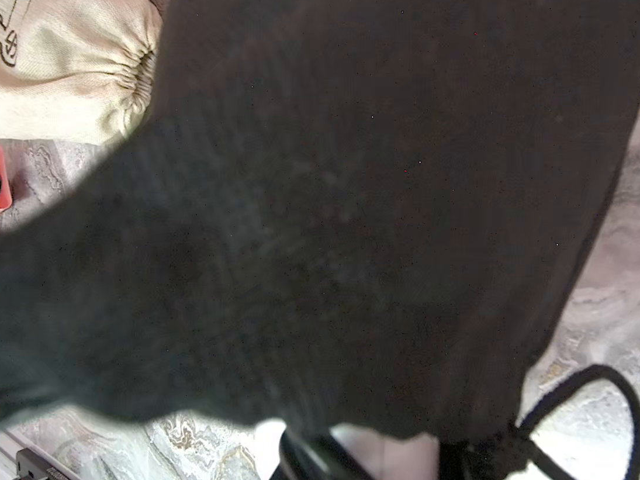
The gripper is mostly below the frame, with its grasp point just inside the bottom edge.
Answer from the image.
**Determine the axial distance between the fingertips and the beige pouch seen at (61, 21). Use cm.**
23.1 centimeters in the pointing direction.

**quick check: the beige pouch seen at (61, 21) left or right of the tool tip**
Looks like left.

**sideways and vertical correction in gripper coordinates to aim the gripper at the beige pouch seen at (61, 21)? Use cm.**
Move the gripper 21.0 centimeters to the left and 9.9 centimeters up.

